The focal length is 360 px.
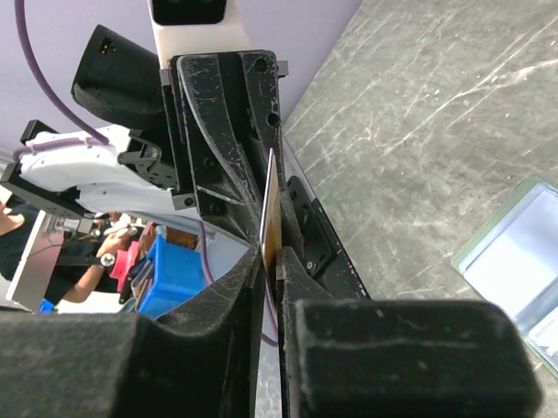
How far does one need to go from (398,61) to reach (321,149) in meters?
0.17

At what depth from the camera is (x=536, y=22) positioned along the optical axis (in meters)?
0.33

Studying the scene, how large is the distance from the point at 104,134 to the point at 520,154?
0.41 m

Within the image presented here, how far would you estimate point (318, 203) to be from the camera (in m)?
0.54

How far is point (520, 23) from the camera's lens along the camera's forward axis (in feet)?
1.14

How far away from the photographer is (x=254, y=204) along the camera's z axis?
18.4cm

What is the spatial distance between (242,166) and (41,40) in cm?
59.2

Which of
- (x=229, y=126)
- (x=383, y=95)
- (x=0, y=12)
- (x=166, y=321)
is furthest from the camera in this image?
(x=0, y=12)

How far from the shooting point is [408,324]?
1.28 inches

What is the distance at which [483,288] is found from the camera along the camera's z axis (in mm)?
293

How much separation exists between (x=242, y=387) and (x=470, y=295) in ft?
0.90

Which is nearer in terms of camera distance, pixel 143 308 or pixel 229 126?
pixel 229 126

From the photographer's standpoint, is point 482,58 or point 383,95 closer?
point 482,58

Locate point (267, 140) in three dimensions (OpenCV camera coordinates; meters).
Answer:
(-0.006, -0.039, 0.204)

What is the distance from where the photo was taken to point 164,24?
0.669 feet

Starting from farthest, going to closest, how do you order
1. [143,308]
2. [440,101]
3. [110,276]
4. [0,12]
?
1. [110,276]
2. [143,308]
3. [0,12]
4. [440,101]

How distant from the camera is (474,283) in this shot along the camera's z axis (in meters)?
0.30

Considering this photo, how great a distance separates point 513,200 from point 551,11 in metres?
0.19

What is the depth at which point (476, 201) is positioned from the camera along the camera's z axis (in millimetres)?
328

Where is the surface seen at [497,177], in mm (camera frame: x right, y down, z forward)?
(197, -28, 318)

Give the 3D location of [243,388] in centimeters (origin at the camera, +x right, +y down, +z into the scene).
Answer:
(-0.9, 4.8, 9.6)

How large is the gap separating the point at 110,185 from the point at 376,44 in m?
0.44
